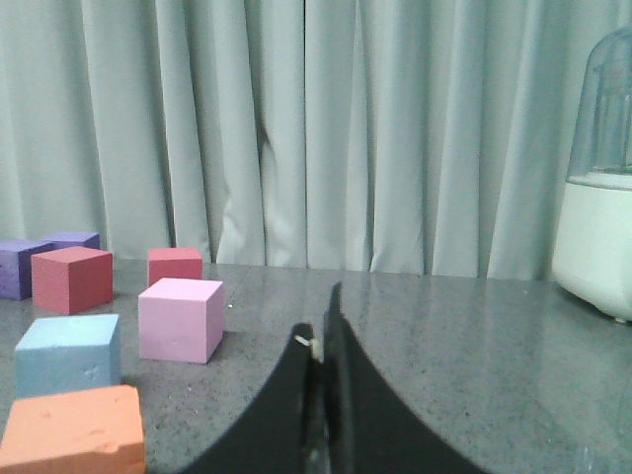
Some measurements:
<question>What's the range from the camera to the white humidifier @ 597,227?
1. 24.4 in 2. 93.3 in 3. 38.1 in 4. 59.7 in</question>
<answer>1. 24.4 in</answer>
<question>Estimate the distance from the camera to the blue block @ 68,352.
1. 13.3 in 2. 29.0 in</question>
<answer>1. 13.3 in</answer>
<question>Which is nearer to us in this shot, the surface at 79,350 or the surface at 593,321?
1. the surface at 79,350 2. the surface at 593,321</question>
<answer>1. the surface at 79,350</answer>
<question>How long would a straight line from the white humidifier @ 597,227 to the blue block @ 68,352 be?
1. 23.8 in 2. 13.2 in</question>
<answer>1. 23.8 in</answer>
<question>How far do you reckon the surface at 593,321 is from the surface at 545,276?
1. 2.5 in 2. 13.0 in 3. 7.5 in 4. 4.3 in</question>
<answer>3. 7.5 in</answer>
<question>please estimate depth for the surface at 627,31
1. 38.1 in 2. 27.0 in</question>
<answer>2. 27.0 in</answer>
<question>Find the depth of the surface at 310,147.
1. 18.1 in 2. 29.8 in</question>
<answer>2. 29.8 in</answer>
